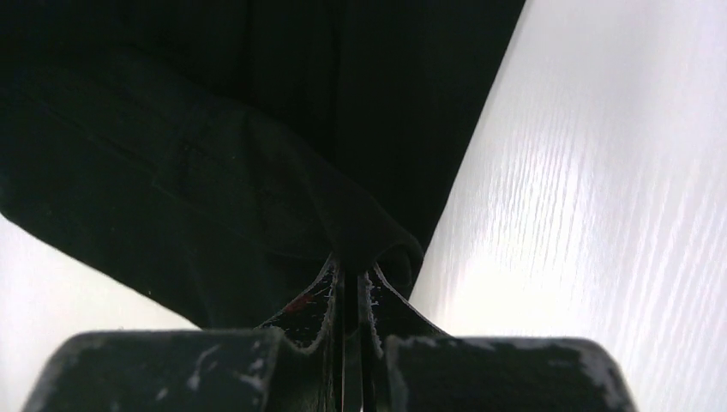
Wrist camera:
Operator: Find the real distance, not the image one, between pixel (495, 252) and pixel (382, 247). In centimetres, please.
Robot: I get 8.3 centimetres.
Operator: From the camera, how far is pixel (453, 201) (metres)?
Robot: 0.197 metres or so.
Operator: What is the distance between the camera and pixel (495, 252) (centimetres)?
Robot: About 19.7 centimetres.
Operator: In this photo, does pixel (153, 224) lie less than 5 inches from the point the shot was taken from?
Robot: No
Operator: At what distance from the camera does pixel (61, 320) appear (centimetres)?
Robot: Roughly 27.7 centimetres from the viewpoint.
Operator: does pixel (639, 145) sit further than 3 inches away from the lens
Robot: Yes
